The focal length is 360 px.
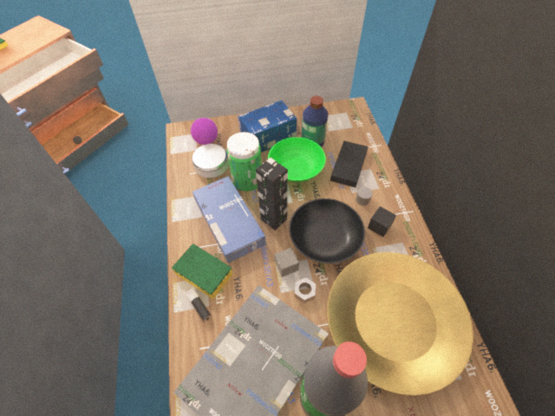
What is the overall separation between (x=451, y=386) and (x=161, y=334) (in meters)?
0.98

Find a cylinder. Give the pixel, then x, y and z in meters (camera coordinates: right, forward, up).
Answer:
(363, 196), at (0.189, 0.784, 0.026)

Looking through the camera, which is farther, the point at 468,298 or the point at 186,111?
the point at 186,111

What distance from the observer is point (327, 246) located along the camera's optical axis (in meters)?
0.74

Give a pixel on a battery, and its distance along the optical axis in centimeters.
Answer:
(199,305), 66.2 centimeters

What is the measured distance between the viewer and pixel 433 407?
0.58 meters

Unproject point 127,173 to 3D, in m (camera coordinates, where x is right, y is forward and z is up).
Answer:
(-0.708, 1.688, 0.161)

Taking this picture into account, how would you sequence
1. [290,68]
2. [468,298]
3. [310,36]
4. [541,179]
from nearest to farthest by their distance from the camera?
[541,179]
[468,298]
[310,36]
[290,68]

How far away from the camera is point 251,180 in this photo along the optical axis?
79.6 centimetres

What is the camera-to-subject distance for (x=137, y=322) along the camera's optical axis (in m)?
1.29

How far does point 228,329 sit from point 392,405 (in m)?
0.30

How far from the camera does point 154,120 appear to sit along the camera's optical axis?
188.9 cm

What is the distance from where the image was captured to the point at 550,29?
1.833 feet

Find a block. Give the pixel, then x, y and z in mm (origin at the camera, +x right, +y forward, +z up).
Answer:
(381, 221), at (214, 734, -28)

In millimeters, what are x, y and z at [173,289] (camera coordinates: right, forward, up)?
(-204, 700, -160)

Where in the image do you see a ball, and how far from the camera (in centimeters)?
[204, 131], 86.5 centimeters

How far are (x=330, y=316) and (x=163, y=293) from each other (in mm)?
895

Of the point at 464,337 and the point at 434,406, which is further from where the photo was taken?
the point at 464,337

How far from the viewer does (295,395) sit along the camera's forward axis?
0.59 metres

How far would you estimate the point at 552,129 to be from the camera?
582 mm

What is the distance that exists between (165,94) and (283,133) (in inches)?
15.42
